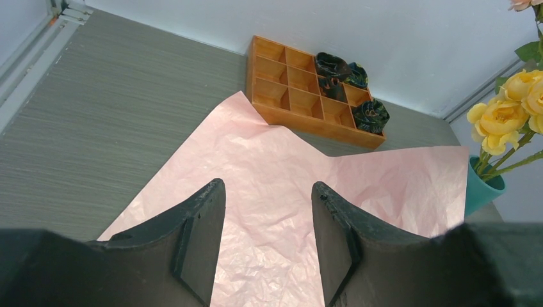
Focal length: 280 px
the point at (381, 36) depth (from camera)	73.0 centimetres
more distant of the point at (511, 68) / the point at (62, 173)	the point at (511, 68)
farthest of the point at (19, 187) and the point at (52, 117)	the point at (52, 117)
